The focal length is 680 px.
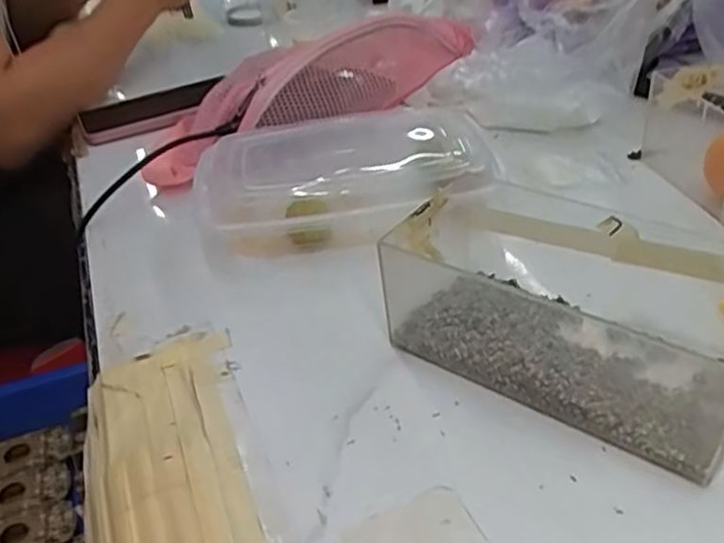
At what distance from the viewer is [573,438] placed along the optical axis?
32.5cm

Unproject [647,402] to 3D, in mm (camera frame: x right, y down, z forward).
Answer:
(139, 64, 330)

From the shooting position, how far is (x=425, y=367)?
370mm

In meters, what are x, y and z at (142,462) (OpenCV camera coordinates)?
(-0.105, 0.092, 0.325)

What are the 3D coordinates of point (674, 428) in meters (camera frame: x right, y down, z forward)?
(0.145, 0.073, 0.314)

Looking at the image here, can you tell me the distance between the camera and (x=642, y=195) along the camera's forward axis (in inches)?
19.83

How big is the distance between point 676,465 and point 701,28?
510 millimetres

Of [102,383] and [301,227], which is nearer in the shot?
[102,383]

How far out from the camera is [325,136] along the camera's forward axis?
53.2 cm

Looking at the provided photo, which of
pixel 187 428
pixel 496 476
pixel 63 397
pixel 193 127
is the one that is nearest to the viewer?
pixel 496 476

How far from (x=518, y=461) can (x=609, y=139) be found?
0.35 metres

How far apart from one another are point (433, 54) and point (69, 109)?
376mm

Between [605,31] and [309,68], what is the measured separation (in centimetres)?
23.3

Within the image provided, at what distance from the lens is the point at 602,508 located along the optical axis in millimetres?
294

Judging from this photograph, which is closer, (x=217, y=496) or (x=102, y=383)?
(x=217, y=496)

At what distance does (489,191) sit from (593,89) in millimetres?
178

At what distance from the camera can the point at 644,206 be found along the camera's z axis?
493 mm

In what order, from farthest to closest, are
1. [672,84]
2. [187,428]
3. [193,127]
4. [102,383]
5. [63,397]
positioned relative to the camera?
[63,397]
[193,127]
[672,84]
[102,383]
[187,428]

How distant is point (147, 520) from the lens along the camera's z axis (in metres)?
0.30

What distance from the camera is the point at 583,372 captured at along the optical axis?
34.1 centimetres

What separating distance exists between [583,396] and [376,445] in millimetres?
102

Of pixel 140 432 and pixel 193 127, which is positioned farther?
pixel 193 127

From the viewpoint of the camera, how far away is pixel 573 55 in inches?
20.28
